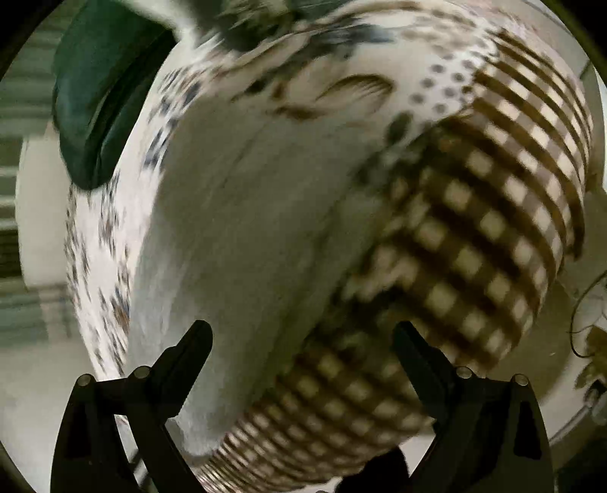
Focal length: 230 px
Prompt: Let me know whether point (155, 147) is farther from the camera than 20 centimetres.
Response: yes

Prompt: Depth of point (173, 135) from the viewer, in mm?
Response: 288 millimetres

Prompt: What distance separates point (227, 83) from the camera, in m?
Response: 0.233 metres

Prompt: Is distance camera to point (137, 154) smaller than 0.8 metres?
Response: yes

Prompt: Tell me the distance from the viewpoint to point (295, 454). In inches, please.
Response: 8.2 inches

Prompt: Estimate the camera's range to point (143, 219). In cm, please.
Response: 33.4 centimetres

